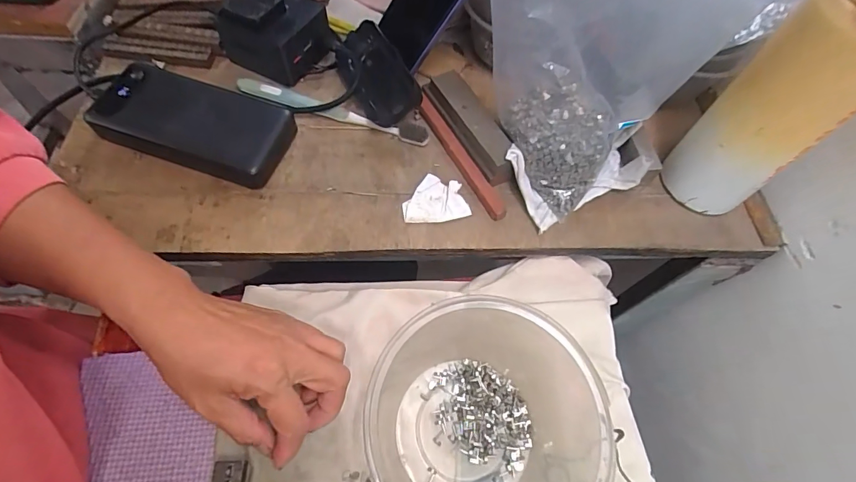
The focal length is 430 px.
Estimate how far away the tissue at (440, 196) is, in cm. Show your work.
Edges: (401, 207), (470, 207)
True size ≈ 5.7 cm
Size in the image = 470 - 401 = 69 px
Distance from the camera = focal length * true size / size in the image = 430 * 5.7 / 69 = 35.5 cm
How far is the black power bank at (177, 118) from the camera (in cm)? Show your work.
Edges: (101, 92), (285, 154)
True size ≈ 16.2 cm
Size in the image = sqrt((285 - 101)^2 + (154 - 92)^2) = 194 px
Distance from the camera = focal length * true size / size in the image = 430 * 16.2 / 194 = 35.9 cm
